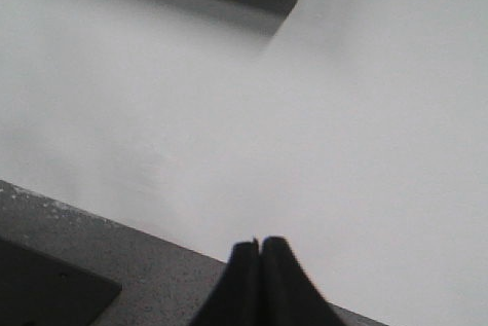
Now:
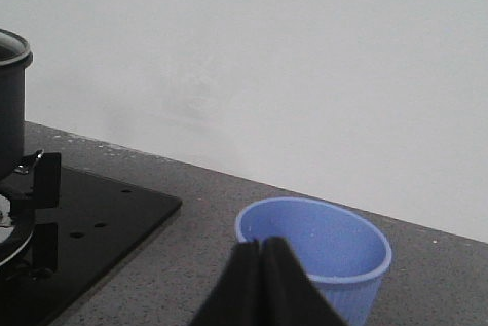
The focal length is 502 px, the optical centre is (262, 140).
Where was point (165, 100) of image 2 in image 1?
[117, 165]
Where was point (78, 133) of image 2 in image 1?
[23, 186]
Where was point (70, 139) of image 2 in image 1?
[13, 194]
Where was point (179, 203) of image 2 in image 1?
[118, 288]
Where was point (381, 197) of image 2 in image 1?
[328, 286]
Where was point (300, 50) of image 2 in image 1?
[258, 136]
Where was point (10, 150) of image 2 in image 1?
out of view
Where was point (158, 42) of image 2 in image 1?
[114, 108]
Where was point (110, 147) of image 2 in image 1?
[55, 206]
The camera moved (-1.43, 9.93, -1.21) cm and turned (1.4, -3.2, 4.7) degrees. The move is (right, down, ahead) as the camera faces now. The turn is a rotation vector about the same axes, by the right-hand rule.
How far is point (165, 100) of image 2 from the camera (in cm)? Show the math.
Match in image 1: (117, 165)
Lens distortion: small
With the camera's turn undone = (117, 165) rotated by (-1.4, 3.2, -4.7) degrees = (150, 187)
Parallax in y = 187 - 100 = 87 px
Pixels from centre = 187 - 140 = 47 px
Depth = (focal length * move down - pixels from centre * move ahead) / parallax = (502 * 9.93 - 47 * (-1.21)) / 87 = (4984.86 - (-56.87)) / 87 = 5041.73 / 87 = 58.0 cm
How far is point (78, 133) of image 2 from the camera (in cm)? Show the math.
Match in image 1: (23, 186)
Lens distortion: small
With the camera's turn undone = (23, 186) rotated by (-1.4, 3.2, -4.7) degrees = (61, 215)
Parallax in y = 215 - 133 = 82 px
Pixels from centre = 215 - 140 = 75 px
Depth = (focal length * move down - pixels from centre * move ahead) / parallax = (502 * 9.93 - 75 * (-1.21)) / 82 = (4984.86 - (-90.75)) / 82 = 5075.61 / 82 = 61.9 cm
